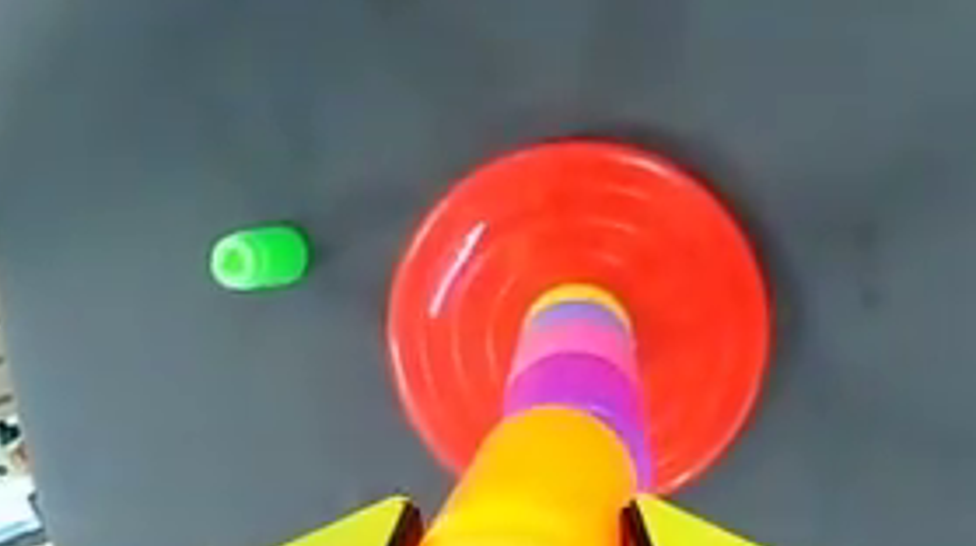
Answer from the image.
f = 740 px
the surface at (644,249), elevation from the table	2.1 cm
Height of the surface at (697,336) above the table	2.2 cm
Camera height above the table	33.3 cm
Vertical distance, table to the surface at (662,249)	2.1 cm
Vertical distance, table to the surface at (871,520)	0.0 cm
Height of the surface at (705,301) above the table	2.2 cm
